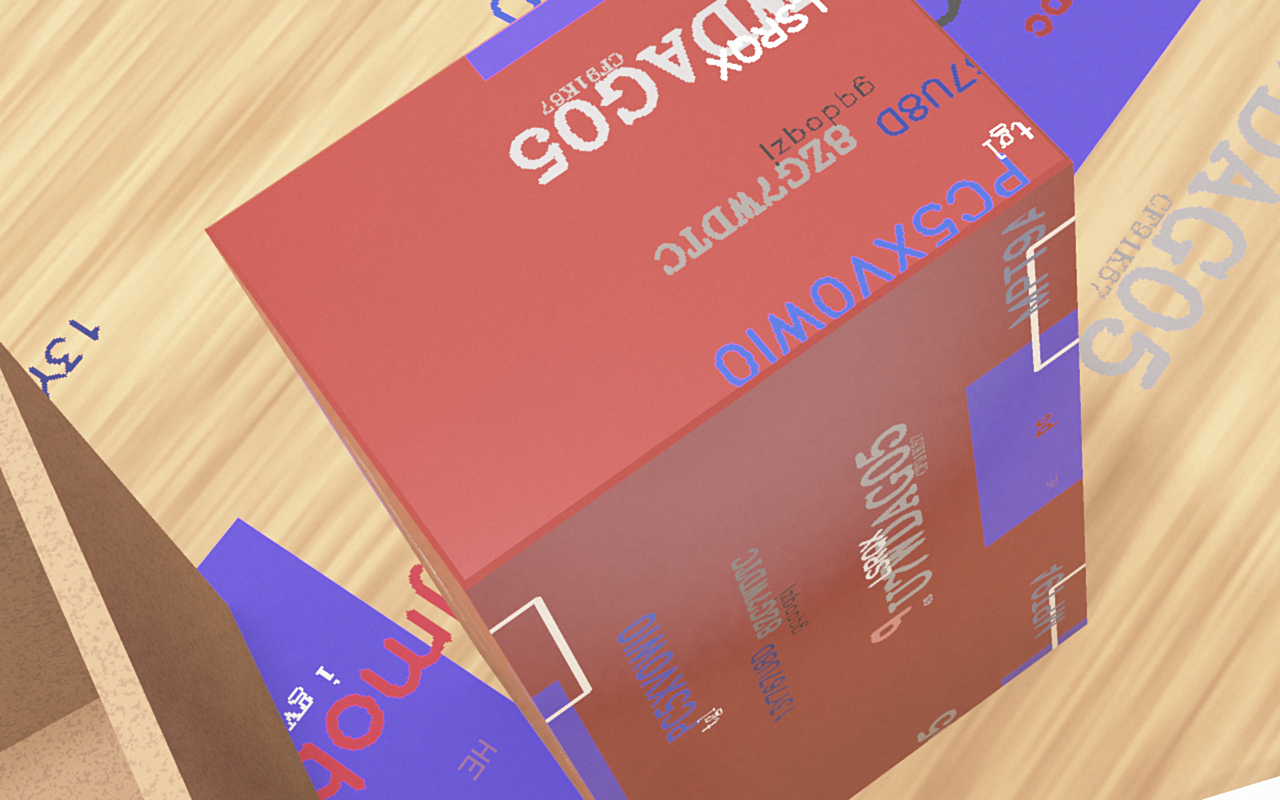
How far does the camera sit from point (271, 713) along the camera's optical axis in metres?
0.46

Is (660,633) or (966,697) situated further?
(966,697)

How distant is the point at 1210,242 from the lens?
477 millimetres

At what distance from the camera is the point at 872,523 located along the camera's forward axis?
35.3cm

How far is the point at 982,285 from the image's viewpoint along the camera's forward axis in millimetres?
317

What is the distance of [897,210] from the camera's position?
1.006 ft

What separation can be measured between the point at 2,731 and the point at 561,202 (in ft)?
0.67

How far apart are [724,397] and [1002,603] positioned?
12.7 cm

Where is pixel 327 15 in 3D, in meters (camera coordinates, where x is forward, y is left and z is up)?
(0.538, 0.068, 0.083)

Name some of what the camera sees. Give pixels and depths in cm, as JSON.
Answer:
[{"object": "box", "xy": [706, 377], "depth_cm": 30.1}]

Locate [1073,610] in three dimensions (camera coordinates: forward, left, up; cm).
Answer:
(43.6, -7.6, -3.7)

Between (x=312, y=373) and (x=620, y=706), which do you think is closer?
(x=312, y=373)

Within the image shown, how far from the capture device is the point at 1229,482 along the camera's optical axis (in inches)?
17.91

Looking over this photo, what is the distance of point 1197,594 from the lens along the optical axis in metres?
0.45

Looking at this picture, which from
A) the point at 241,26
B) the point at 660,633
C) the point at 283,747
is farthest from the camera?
the point at 241,26

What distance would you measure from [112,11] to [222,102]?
38 millimetres

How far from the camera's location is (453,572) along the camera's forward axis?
0.971ft

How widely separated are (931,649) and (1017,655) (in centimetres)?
3.5
